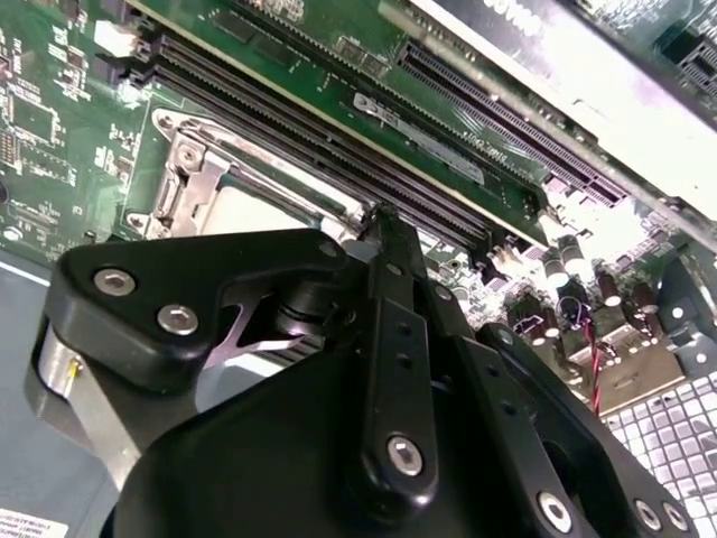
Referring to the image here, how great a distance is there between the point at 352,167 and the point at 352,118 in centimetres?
4.0

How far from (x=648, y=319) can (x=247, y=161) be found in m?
0.178

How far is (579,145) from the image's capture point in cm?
7.4

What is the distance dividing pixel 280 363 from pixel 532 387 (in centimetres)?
18.6

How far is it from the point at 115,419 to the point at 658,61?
0.159m

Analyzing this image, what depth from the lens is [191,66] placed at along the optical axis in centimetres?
14.2

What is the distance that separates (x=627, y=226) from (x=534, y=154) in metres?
0.058

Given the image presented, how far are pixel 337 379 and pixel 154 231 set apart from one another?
144 mm

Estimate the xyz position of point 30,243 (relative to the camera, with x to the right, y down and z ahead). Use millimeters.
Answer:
(-162, -11, 218)

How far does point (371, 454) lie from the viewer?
0.062 m

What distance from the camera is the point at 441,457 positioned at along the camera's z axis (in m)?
0.076

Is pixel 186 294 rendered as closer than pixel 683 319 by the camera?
Yes

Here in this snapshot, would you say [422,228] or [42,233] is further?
[42,233]

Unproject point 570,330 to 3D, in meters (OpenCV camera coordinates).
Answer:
(0.101, 0.031, 0.208)

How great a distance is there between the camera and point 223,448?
6.1 cm

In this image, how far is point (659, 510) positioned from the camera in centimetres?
8.2

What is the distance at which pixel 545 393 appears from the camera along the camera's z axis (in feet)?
0.346

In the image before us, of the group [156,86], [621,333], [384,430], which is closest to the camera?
[384,430]

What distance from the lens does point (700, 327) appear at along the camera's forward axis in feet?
0.543

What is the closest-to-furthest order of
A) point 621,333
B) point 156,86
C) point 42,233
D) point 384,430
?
point 384,430
point 156,86
point 621,333
point 42,233

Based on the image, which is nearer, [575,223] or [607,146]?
[607,146]

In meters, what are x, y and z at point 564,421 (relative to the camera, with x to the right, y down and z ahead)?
(0.047, 0.035, 0.100)

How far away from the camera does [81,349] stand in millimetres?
73
